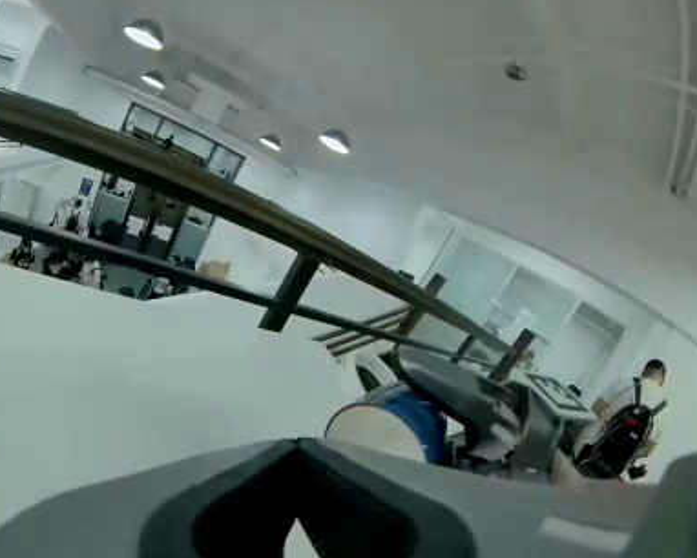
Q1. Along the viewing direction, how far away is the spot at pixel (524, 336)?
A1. Approximately 289.7 centimeters.

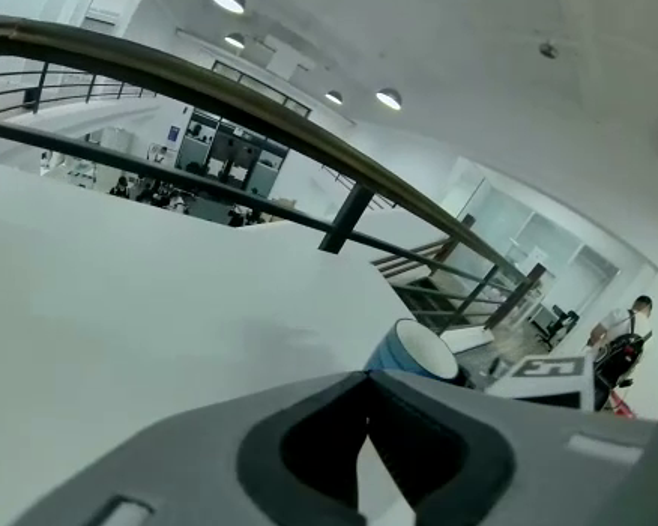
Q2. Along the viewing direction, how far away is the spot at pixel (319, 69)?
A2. Approximately 473.7 centimeters.

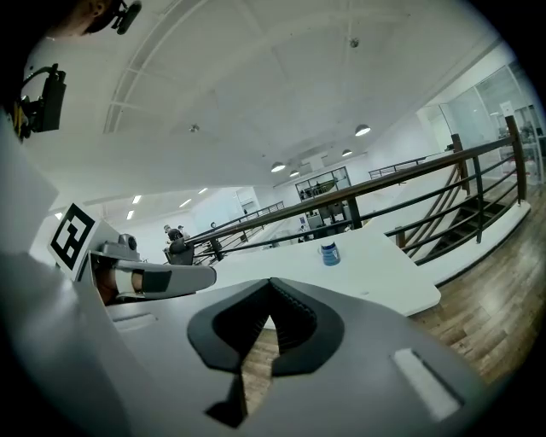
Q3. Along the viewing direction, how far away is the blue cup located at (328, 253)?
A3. Approximately 49.7 centimeters.

